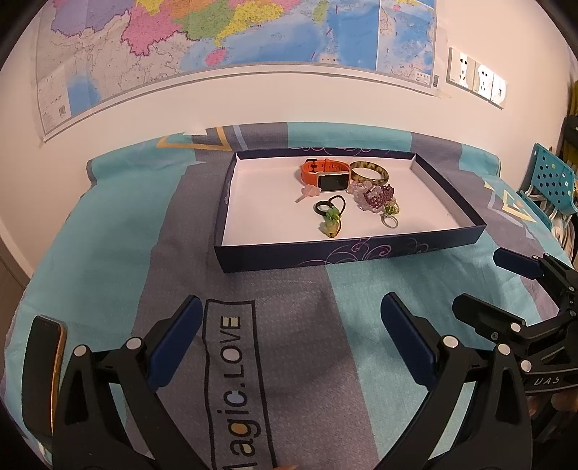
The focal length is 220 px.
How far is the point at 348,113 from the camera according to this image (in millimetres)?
357

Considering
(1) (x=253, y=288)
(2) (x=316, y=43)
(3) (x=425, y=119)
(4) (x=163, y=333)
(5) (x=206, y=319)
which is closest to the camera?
(4) (x=163, y=333)

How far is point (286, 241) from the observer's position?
8.25 inches

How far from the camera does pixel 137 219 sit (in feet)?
0.760

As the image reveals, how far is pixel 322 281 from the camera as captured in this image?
0.589ft

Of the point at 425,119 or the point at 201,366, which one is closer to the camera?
the point at 201,366

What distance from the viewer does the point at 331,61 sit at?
0.290m

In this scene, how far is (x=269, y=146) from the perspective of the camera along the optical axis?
36.8 centimetres

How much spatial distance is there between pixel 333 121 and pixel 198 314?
15.14 inches

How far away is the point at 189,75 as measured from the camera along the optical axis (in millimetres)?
277

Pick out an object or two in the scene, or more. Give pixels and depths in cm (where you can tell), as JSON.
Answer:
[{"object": "green-brown bangle", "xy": [369, 172]}, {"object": "blue perforated chair", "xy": [553, 181]}, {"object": "shallow dark blue tray", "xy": [325, 253], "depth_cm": 17.9}, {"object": "silver ring", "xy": [390, 221]}, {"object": "green bead charm", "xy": [331, 224], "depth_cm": 21.4}, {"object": "purple bead bracelet", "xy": [378, 197]}]

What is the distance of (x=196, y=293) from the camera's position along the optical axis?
0.166 meters

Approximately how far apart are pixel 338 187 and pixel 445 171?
0.253 meters

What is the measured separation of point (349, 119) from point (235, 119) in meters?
0.208

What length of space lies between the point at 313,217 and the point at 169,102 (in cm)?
32.9

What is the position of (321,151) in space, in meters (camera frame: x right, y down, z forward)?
(0.045, -0.120, 0.309)

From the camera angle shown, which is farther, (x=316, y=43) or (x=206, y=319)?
(x=316, y=43)

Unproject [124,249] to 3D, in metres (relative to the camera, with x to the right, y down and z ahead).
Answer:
(-0.185, 0.018, 0.195)
